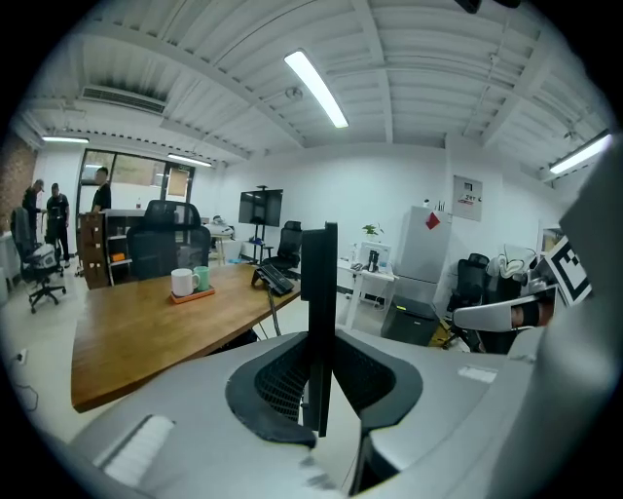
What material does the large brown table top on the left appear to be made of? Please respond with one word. Wood
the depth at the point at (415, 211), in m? 1.37 m
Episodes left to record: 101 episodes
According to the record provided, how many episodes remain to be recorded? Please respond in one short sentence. There are 101 episodes left to record.
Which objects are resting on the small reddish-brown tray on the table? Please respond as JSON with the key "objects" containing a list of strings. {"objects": ["white mug", "green mug"]}
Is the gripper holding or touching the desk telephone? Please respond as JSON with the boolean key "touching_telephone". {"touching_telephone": false}
